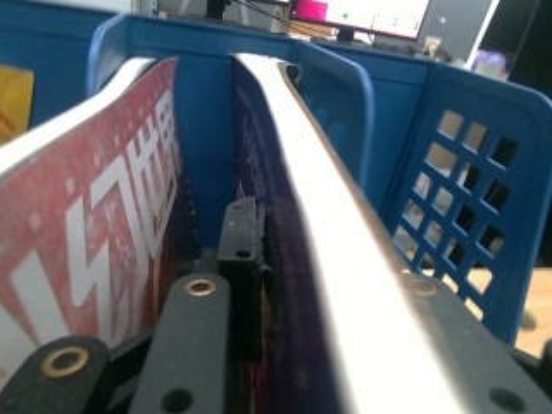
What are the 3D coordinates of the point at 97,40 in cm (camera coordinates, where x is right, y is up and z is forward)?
(-4.9, 4.5, 9.8)

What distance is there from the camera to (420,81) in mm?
215

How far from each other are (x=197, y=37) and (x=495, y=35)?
7.457 feet

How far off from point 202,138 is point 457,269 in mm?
146

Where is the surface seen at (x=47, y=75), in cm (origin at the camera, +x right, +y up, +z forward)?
(-10.4, 6.0, 16.3)

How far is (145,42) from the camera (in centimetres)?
16.7

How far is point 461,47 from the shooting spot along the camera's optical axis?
4213mm

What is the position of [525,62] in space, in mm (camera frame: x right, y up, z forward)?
(814, 473, 1274)

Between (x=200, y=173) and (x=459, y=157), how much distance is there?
13.5cm

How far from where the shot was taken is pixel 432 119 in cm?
21.4

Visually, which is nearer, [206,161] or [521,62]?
[206,161]

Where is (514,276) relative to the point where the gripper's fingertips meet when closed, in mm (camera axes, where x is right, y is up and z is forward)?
(98, -22, 50)

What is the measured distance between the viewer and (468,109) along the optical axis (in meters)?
0.190

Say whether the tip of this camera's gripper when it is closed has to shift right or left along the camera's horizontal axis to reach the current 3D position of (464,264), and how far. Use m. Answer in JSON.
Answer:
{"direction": "right", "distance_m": 0.091}

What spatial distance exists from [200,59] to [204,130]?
35 millimetres

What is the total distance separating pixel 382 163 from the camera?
234 millimetres

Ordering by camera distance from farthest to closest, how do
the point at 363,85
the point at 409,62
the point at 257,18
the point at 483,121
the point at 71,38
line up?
the point at 257,18 > the point at 409,62 > the point at 483,121 > the point at 71,38 > the point at 363,85

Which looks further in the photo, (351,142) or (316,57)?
(316,57)

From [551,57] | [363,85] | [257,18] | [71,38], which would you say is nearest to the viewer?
[363,85]

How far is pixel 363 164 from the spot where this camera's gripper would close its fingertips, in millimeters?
36

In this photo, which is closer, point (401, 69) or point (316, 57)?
point (316, 57)

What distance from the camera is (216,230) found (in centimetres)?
22.3

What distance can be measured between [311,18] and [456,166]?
5.465ft

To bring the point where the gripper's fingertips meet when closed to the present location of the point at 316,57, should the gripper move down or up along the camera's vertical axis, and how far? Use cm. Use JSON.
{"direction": "up", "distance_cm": 7.2}

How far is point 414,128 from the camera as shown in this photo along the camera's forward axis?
22.4cm

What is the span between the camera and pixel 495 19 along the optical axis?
200.5 centimetres

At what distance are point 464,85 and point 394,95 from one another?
3.6 cm
